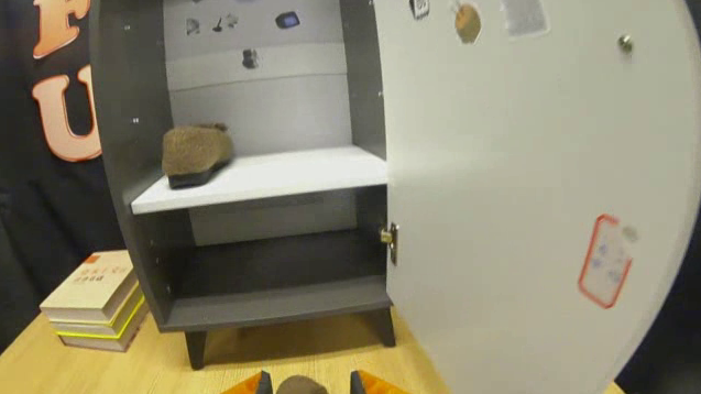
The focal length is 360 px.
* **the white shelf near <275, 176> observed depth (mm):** 444
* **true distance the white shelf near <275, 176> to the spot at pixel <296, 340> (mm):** 302
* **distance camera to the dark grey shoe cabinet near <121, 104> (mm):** 367
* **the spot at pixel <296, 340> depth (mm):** 525
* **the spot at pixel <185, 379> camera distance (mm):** 423
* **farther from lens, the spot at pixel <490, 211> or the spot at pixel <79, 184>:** spot at pixel <79, 184>
